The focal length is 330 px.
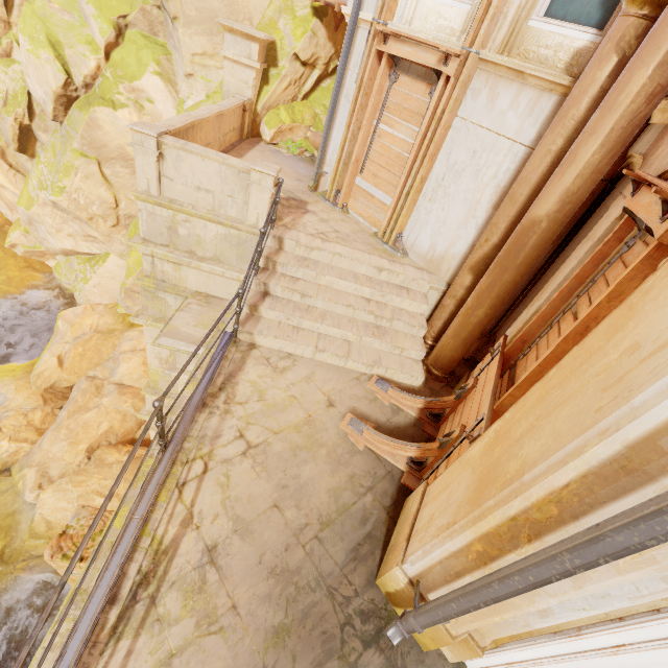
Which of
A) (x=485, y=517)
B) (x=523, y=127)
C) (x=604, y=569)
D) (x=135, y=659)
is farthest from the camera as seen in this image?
(x=523, y=127)

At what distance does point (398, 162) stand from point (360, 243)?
1.91 metres

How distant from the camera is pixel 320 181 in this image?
8.95 metres

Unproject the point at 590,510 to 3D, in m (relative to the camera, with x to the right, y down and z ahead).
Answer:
(1.43, 0.99, 1.87)

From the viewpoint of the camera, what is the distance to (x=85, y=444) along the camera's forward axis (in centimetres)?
1007

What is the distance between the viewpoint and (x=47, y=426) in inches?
425

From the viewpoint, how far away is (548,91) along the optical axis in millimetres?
5121

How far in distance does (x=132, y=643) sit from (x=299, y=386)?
3.29 m

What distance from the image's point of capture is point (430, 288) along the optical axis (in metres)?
7.12

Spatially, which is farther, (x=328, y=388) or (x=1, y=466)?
(x=1, y=466)

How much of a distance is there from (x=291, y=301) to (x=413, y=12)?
6.05m

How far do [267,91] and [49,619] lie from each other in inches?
618

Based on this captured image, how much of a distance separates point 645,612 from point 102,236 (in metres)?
16.5

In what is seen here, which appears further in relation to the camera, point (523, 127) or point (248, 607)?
point (523, 127)

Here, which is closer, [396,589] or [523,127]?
[396,589]

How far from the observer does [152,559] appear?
10.7 ft

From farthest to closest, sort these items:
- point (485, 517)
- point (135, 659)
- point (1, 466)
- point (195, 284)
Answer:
1. point (1, 466)
2. point (195, 284)
3. point (135, 659)
4. point (485, 517)

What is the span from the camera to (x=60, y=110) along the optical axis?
37.8ft

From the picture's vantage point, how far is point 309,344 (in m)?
5.79

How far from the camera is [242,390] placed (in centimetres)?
499

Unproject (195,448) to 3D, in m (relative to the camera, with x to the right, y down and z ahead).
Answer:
(-1.73, 1.43, 4.17)

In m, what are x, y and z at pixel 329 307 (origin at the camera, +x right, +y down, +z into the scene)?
(-0.09, -0.50, 6.31)

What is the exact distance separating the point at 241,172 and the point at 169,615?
6.24m
